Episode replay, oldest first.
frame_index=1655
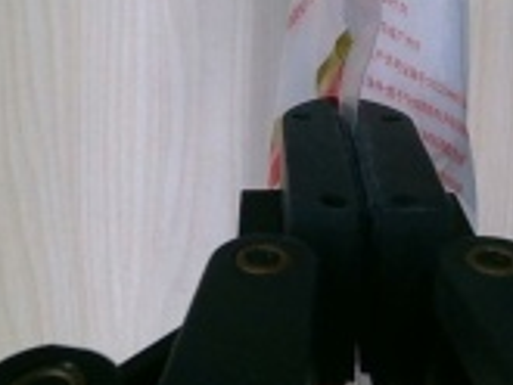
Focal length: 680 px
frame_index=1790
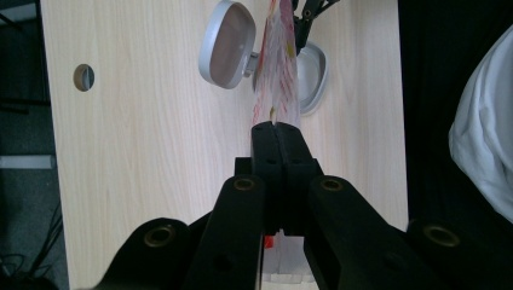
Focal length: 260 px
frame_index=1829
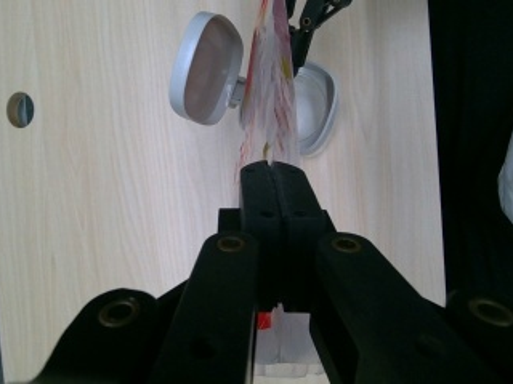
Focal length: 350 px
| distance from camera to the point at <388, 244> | 14.4 inches. |
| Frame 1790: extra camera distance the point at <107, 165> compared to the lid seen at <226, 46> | 9.3 inches. |
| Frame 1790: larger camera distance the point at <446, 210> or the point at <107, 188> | The point at <107, 188>. |
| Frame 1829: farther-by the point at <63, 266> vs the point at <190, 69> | 9.8 inches. |
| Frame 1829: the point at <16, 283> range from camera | 19.3 inches. |
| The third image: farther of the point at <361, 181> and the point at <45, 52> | The point at <45, 52>. |
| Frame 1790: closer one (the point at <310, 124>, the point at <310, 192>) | The point at <310, 192>. |
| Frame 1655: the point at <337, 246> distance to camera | 3.4 inches. |
